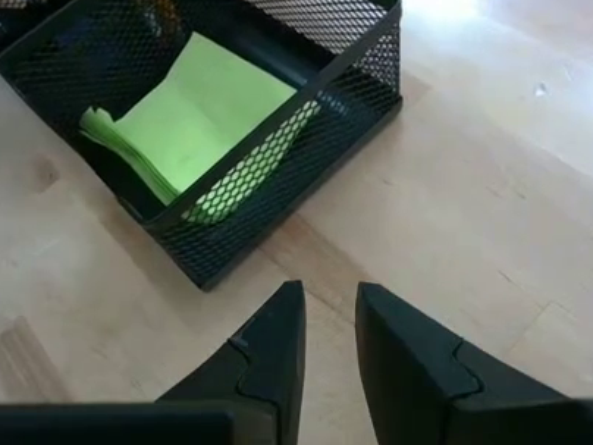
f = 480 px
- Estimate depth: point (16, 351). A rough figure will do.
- 0.17 metres.
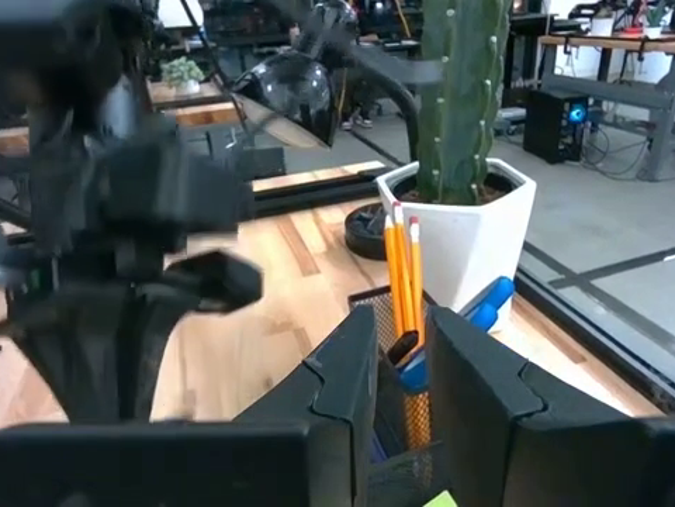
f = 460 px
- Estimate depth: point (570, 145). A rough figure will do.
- 3.28 metres.
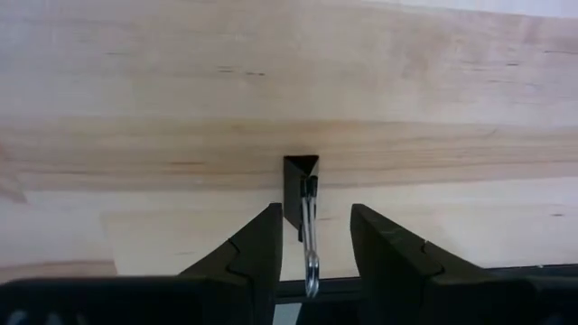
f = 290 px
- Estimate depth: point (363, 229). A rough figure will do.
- 0.09 metres.
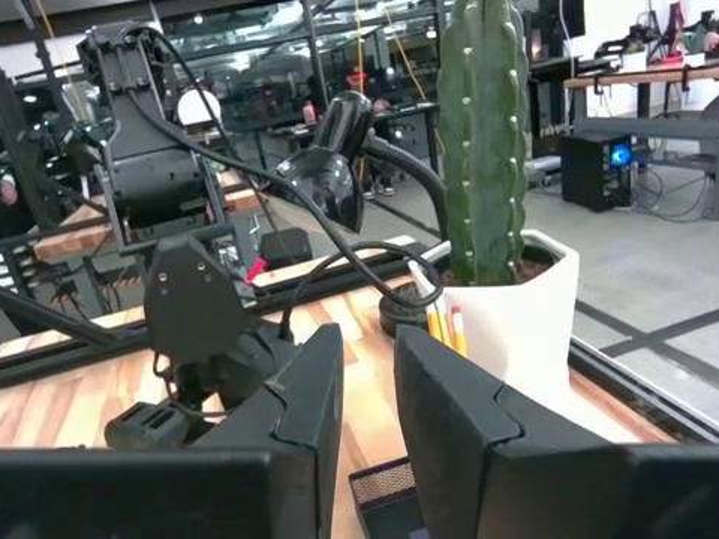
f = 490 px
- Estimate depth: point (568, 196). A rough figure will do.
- 3.63 metres.
